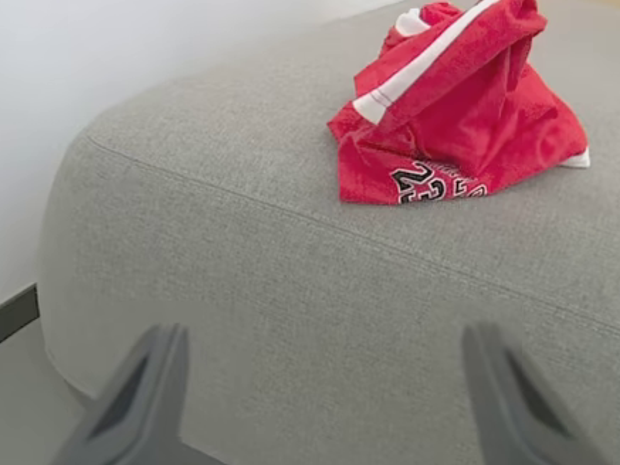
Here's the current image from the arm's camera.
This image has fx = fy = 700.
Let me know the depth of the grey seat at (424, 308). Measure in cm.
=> 41.9 cm
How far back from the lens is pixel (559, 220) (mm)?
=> 435 mm
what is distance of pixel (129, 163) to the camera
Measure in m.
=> 0.506 m
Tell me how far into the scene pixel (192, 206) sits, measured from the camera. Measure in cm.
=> 48.0 cm
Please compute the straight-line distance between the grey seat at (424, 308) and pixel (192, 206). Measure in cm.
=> 17.4 cm
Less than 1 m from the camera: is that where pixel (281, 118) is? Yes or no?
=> yes
